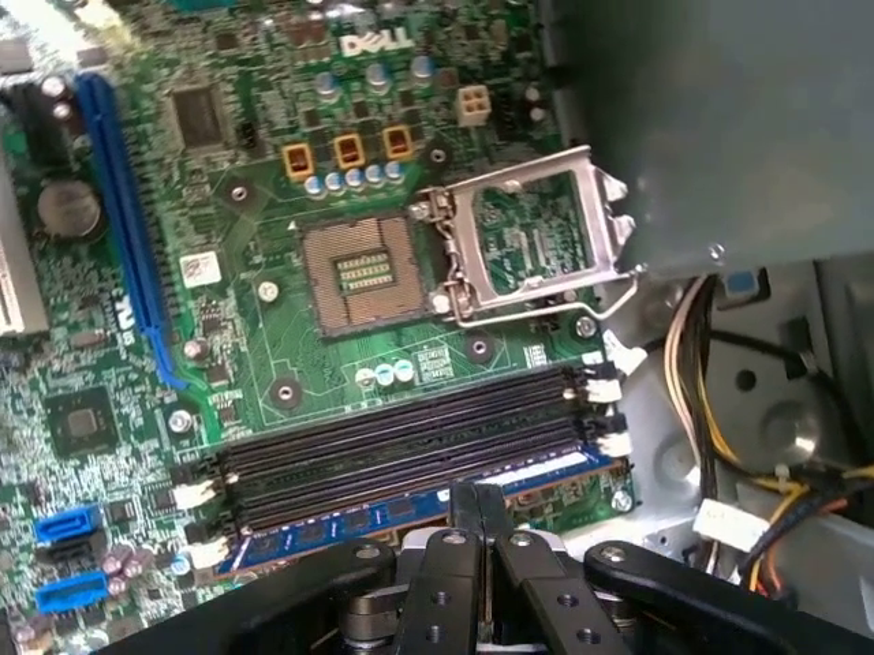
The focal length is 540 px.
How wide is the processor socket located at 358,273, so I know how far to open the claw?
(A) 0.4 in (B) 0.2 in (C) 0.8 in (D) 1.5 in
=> (D) 1.5 in
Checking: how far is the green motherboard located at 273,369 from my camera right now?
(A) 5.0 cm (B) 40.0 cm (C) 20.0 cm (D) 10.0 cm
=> (C) 20.0 cm
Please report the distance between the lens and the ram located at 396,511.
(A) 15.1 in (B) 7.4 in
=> (B) 7.4 in
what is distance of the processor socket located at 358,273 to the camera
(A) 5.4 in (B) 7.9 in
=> (B) 7.9 in
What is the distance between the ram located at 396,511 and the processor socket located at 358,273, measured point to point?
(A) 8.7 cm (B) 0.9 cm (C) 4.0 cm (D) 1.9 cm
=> (A) 8.7 cm
